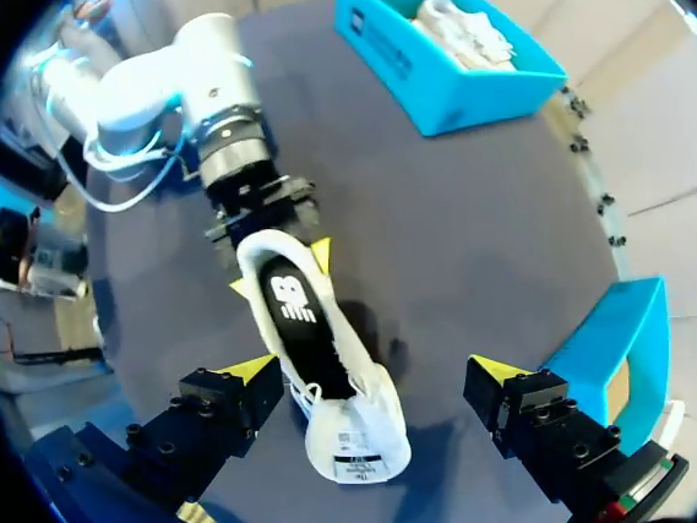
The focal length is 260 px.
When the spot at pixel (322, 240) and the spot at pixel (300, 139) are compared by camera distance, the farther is the spot at pixel (300, 139).
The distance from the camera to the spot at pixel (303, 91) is 0.36 m.
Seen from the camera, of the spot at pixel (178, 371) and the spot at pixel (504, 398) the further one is the spot at pixel (178, 371).
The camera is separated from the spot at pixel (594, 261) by 0.33 m.
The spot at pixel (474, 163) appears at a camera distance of 0.35 m.
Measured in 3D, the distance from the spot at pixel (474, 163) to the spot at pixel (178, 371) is 0.54 m.
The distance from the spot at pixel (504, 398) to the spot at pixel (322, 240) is 0.23 m.
